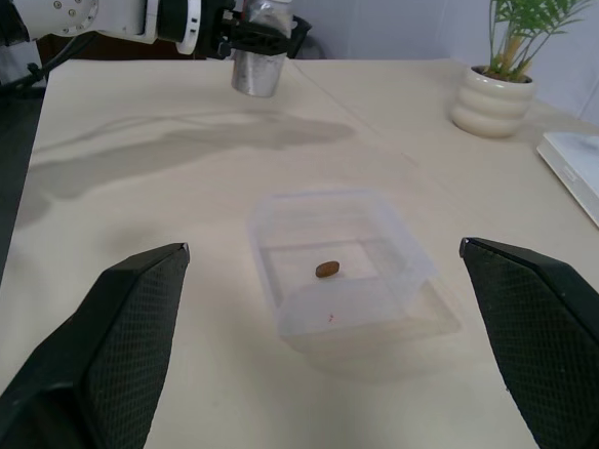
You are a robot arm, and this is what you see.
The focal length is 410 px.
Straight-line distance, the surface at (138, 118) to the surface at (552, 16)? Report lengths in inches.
~20.6 in
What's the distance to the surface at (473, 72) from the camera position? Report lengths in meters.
0.565 m or so.
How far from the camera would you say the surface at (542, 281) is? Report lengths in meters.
0.073 m from the camera.
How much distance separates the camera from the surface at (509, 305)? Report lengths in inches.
Around 3.3 in.
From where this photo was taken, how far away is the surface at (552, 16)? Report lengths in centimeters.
It's roughly 49.1 cm from the lens.
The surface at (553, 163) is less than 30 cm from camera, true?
No
